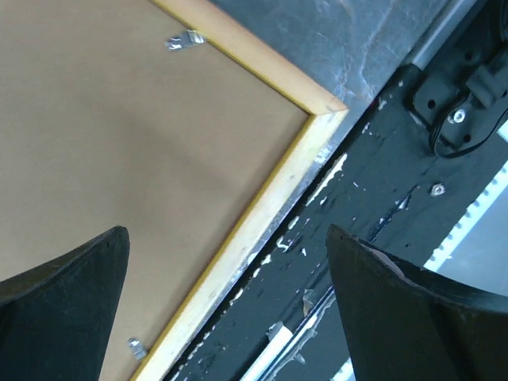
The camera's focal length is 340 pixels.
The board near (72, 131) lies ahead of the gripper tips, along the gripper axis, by 8.4 cm.
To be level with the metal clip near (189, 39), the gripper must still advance 12.0 cm.
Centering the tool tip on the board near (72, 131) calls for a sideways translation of 9.6 cm left.
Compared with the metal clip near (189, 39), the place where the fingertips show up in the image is lower.
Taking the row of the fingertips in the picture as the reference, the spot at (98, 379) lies below it.
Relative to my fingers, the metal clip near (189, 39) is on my left.
